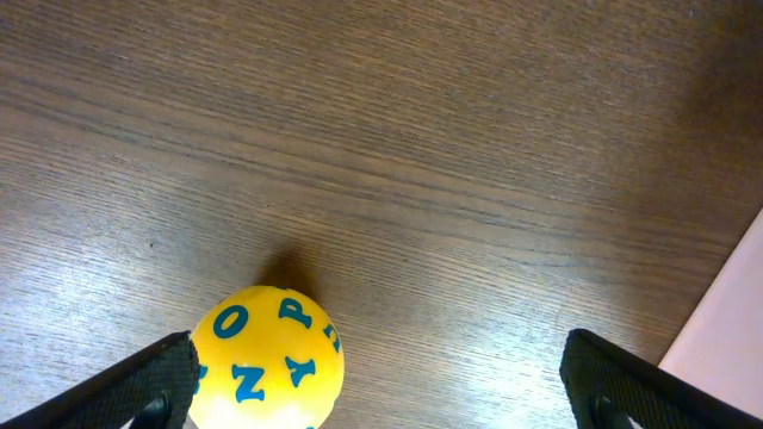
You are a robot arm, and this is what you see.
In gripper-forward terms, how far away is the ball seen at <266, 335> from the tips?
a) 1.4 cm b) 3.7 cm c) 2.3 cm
b
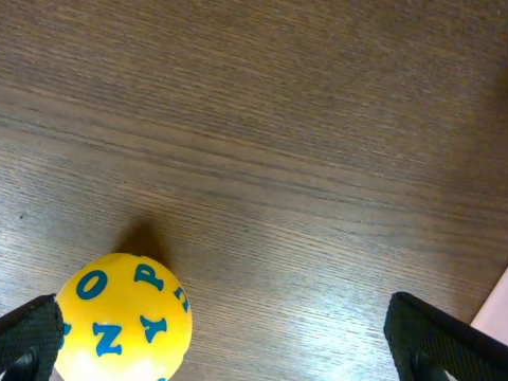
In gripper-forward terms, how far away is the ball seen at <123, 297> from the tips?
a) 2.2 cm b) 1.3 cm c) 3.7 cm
c
